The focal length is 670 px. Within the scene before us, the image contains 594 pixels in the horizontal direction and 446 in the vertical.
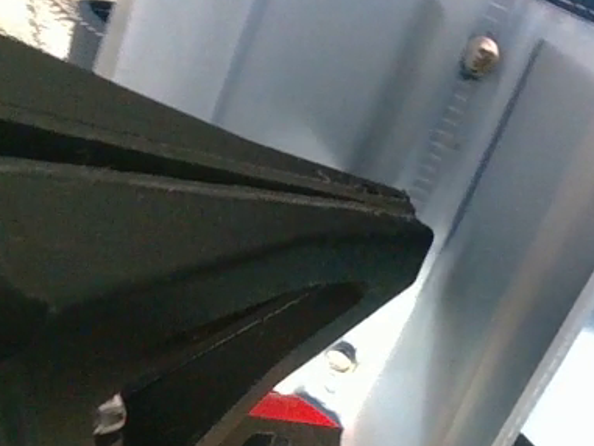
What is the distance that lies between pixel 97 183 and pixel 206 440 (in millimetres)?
49

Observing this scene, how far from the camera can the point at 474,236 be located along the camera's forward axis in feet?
0.386

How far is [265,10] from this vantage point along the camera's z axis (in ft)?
0.428

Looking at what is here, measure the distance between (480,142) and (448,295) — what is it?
0.095ft

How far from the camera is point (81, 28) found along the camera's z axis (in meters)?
0.168

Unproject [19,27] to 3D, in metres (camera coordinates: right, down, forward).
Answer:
(-0.073, -0.052, 0.190)

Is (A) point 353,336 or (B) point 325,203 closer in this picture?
(B) point 325,203

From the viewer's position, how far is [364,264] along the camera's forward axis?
0.344ft

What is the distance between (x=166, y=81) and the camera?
137mm

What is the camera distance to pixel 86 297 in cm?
6.4

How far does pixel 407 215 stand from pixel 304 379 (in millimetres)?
62

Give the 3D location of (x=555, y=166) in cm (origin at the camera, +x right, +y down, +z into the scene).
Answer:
(3.9, -0.9, 9.7)

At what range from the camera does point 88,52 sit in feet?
0.545

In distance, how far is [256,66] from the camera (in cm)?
13.4

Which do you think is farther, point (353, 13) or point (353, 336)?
point (353, 336)
